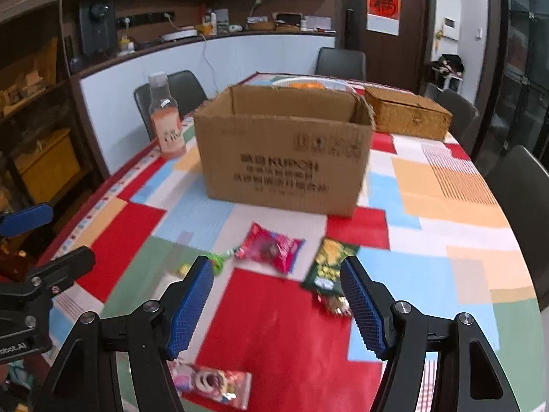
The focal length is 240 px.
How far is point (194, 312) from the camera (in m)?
0.087
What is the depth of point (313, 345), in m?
0.206
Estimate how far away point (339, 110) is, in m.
0.377
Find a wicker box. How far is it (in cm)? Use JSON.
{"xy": [408, 115], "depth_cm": 54.2}
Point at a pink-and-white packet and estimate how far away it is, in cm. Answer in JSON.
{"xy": [216, 381], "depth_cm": 16.6}
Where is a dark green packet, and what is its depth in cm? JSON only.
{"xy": [329, 265], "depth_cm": 27.1}
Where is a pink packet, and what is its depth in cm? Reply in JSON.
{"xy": [272, 246], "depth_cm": 28.1}
